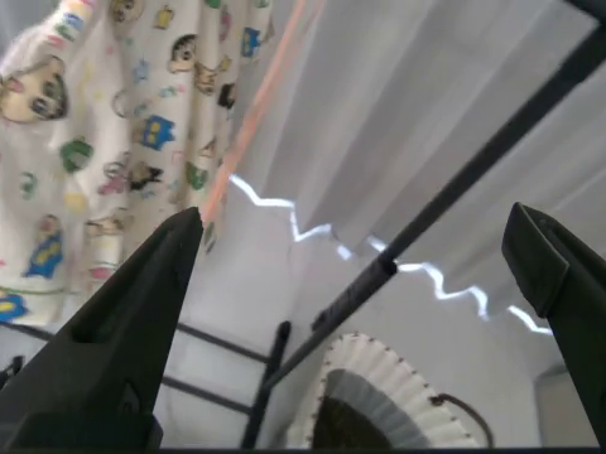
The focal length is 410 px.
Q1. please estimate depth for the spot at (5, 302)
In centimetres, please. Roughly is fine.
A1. 35 cm, roughly.

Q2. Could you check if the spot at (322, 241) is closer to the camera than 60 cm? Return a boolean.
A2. False

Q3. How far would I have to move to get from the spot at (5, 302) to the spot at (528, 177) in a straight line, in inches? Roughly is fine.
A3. Around 45 in.

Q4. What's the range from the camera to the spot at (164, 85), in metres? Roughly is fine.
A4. About 0.41 m.

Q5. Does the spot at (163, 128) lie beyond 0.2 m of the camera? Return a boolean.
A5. True

